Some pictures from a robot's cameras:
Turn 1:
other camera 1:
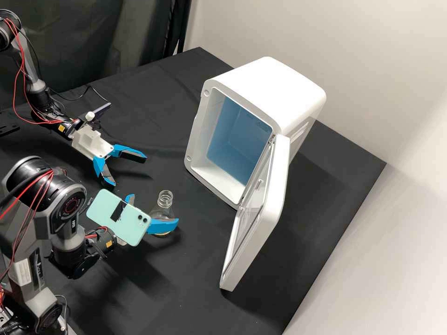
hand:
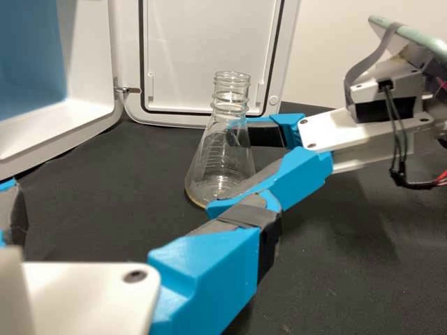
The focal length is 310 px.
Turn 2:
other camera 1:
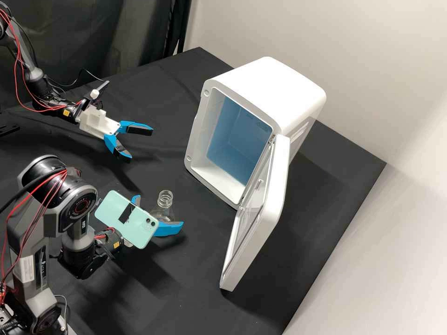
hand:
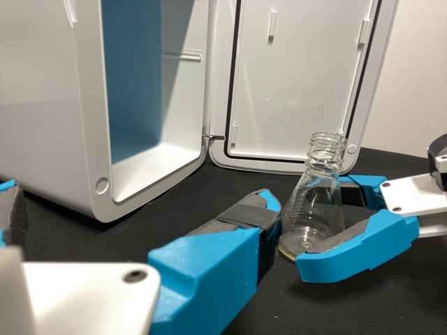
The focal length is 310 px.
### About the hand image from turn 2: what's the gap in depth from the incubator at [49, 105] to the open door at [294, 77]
7.4 inches

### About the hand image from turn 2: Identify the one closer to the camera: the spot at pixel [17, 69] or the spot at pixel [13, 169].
the spot at pixel [17, 69]

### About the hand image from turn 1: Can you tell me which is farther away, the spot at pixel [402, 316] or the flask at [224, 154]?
the flask at [224, 154]

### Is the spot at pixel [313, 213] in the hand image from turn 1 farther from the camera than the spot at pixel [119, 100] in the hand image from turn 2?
no

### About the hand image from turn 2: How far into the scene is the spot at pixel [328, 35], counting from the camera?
18.9 inches

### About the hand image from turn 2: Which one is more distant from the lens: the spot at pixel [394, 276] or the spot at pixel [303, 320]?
the spot at pixel [394, 276]

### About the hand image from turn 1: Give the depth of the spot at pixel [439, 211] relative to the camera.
14.3 inches

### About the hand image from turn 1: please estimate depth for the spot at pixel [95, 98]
19.4 inches

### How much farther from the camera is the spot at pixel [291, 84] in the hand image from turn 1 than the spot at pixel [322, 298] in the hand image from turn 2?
16.2 inches

